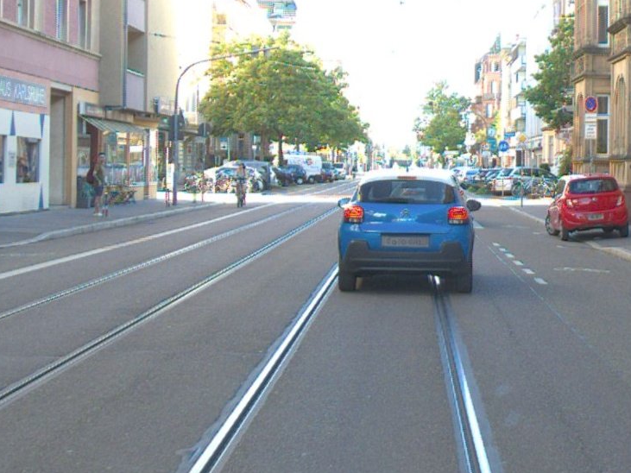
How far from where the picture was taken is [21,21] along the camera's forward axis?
40.9 meters

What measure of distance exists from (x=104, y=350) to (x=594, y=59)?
37763 millimetres

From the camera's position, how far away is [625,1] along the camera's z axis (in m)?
38.9

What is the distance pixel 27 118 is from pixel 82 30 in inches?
356

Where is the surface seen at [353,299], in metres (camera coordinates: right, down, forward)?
(0.46, 0.70, 16.52)

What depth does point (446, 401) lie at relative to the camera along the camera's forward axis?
364 inches

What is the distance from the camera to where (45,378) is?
410 inches

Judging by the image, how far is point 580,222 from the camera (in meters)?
32.1

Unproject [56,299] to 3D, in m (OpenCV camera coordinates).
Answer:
(-2.98, 0.68, 16.52)

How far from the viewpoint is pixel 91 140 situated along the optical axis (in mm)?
48713

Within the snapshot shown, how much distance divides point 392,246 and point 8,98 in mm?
23387

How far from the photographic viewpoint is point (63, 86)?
43.9 m

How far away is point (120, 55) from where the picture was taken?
161 feet

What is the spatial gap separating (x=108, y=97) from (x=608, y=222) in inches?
881

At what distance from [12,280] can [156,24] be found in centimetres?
3716

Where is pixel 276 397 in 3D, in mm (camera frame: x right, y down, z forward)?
(-253, 1031, 9542)

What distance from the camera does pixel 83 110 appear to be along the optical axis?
46.1 m
